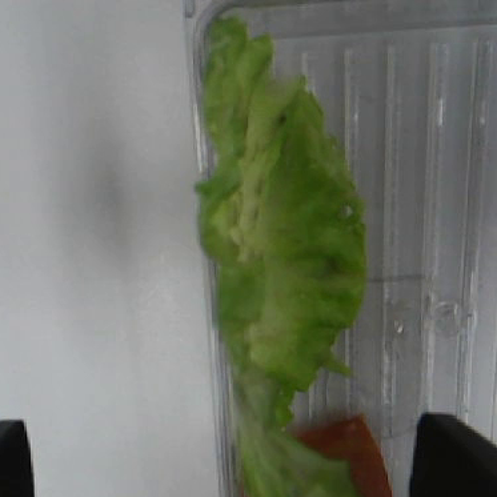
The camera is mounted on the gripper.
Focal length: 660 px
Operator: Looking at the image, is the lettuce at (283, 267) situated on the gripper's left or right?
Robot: With respect to the fingers, the lettuce at (283, 267) is located on the right.
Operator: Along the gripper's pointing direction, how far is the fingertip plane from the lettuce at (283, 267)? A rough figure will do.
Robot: The forward offset of the lettuce at (283, 267) from the gripper's fingertips along the approach axis is 6 cm.
